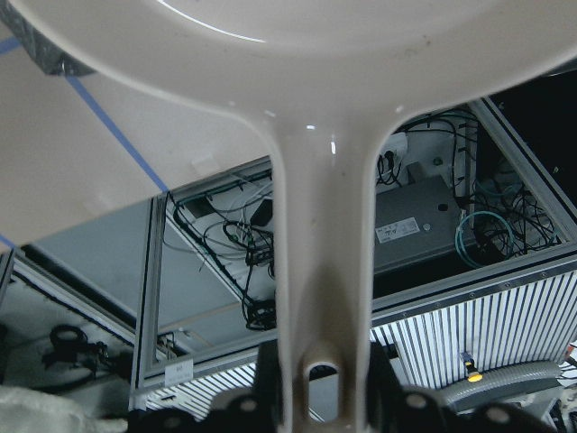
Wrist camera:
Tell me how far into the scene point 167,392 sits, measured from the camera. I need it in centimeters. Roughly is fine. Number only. 111
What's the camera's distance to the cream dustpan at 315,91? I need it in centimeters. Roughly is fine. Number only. 15
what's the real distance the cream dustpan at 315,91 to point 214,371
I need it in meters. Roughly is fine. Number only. 1.03
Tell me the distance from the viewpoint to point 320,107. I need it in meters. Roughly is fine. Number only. 0.15
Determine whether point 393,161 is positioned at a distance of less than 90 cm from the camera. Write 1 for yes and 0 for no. 0
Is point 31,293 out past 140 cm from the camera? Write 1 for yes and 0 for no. 1
